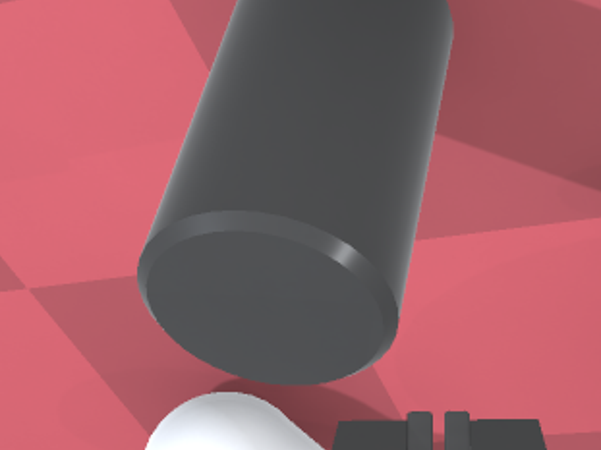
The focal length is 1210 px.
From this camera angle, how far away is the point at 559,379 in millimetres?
197

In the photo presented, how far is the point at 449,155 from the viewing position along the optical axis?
0.165 m

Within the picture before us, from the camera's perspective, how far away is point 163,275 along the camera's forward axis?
119 millimetres

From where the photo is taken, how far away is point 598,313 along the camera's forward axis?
0.600 feet

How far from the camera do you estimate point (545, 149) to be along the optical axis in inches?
6.34

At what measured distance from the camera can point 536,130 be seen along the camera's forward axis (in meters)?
0.159

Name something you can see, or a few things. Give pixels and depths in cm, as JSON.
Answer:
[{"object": "cylinder", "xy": [304, 165], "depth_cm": 11.6}]

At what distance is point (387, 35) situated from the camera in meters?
0.132

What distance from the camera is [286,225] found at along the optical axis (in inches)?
4.38
